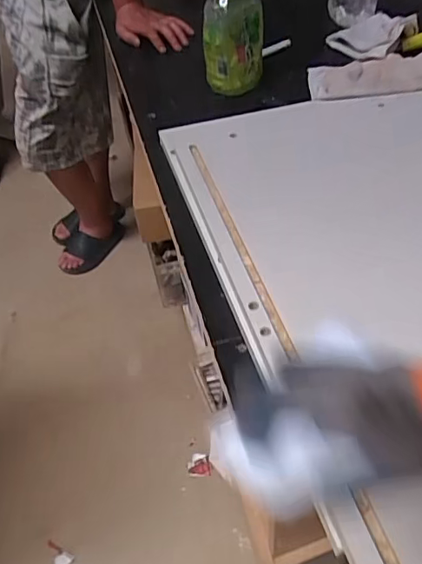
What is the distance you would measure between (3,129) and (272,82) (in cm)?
185.5

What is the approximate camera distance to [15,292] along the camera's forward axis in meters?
1.664

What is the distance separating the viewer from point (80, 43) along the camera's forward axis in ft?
3.856

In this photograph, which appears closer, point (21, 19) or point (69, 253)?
point (21, 19)

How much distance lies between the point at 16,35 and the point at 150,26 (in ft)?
1.295

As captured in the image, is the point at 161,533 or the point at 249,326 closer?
the point at 249,326

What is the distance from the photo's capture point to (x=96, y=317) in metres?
1.499

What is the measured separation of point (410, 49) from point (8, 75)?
1907 millimetres

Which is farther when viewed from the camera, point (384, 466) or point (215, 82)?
point (215, 82)

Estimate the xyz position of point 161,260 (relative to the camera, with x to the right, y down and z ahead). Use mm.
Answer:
(-105, -46, 1086)

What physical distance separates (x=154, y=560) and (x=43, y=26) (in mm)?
1192

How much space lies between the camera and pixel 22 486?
3.929 ft

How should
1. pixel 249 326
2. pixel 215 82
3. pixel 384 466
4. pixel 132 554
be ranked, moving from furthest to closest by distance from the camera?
pixel 132 554 → pixel 215 82 → pixel 249 326 → pixel 384 466

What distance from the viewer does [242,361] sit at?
18.05 inches

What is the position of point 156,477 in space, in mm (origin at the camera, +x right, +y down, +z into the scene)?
(-128, 469, 1178)

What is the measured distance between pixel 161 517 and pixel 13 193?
1321 mm

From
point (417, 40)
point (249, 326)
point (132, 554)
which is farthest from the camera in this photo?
point (132, 554)

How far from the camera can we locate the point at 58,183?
1.471 m

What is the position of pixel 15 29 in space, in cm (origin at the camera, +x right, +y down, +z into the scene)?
(-43.3, -56.2, 115.7)

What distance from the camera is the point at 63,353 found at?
4.854ft

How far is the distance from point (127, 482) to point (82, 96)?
96.7 cm

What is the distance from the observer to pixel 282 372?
1.275 ft

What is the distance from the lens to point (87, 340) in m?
1.476
